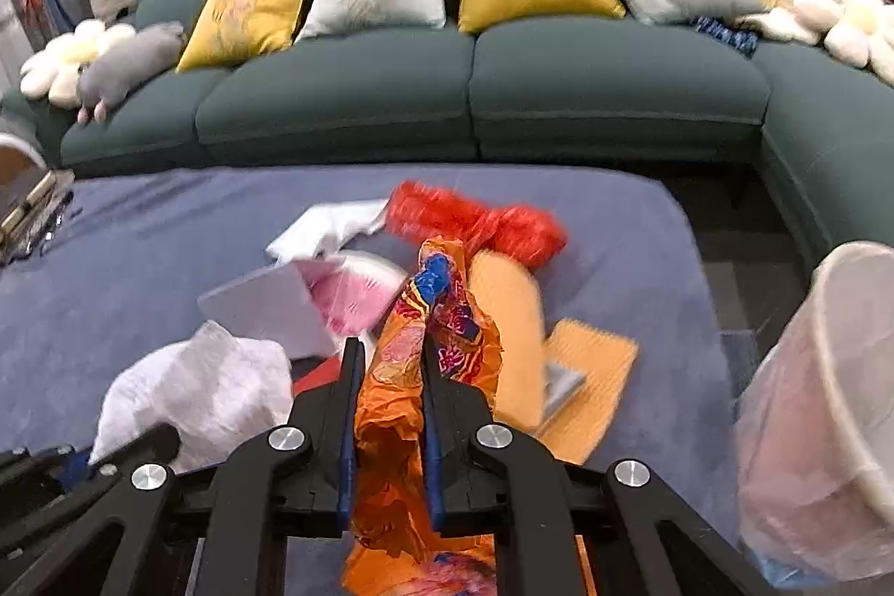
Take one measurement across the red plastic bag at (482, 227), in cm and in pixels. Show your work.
Physical size: about 15.6 cm
Opposite edges: (387, 207), (564, 245)
Size in pixels = sqrt((564 - 387)^2 + (245 - 207)^2) = 181 px
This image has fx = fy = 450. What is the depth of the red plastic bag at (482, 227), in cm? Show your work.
Depth = focal length * physical size / size in pixels = 450 * 15.6 / 181 = 38.8 cm
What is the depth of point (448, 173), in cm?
51.8
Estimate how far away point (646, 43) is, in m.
0.811
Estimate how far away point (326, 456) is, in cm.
7.5
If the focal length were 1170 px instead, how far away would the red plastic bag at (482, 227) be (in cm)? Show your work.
Depth = focal length * physical size / size in pixels = 1170 * 15.6 / 181 = 100.8 cm
